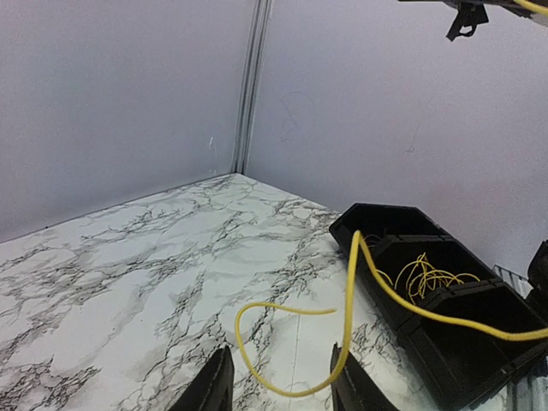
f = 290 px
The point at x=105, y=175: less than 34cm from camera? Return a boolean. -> False
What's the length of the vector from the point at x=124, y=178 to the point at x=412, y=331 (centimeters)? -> 57.5cm
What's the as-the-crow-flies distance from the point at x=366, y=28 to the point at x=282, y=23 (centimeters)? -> 23.5cm
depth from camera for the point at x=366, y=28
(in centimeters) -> 54.1cm
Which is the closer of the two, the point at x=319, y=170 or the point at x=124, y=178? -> The point at x=124, y=178
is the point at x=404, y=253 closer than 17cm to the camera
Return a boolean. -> False
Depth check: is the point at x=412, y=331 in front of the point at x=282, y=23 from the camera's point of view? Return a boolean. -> True
